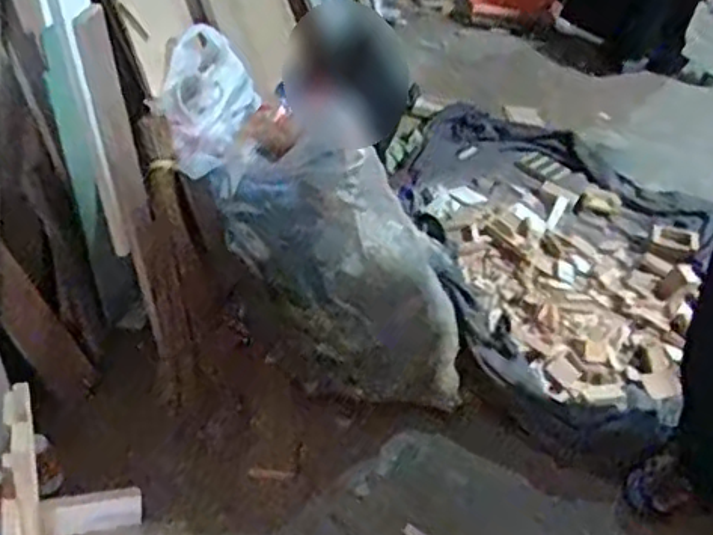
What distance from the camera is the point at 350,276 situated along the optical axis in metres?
1.582

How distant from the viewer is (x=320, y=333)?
1604mm

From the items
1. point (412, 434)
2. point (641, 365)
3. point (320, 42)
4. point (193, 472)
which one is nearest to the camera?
point (193, 472)

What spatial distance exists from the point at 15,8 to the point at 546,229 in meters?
1.362

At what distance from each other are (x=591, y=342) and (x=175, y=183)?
3.156 ft

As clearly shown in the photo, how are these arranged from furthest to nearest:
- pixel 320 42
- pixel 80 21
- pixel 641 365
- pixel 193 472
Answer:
1. pixel 320 42
2. pixel 641 365
3. pixel 193 472
4. pixel 80 21

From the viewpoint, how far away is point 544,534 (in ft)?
5.070

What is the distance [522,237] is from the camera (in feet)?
6.972

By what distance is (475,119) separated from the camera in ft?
8.555

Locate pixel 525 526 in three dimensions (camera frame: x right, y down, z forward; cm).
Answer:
(30.2, 46.5, 155.7)

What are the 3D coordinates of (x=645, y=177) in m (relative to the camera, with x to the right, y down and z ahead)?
(0.886, -0.279, 2.619)

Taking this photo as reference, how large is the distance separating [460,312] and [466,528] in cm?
42.4

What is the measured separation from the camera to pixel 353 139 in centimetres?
233.7

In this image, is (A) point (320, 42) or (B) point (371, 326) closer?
(B) point (371, 326)

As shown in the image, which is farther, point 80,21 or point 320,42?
point 320,42

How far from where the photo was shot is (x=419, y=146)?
2442mm

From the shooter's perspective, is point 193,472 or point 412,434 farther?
point 412,434

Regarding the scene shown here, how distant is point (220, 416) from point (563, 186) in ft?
4.473

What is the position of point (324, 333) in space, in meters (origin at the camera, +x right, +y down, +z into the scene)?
(-0.061, 0.125, 1.603)

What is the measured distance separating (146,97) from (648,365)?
3.928ft

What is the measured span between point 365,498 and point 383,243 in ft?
1.519

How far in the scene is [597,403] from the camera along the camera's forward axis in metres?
1.734

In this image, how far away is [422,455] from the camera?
1.613 meters
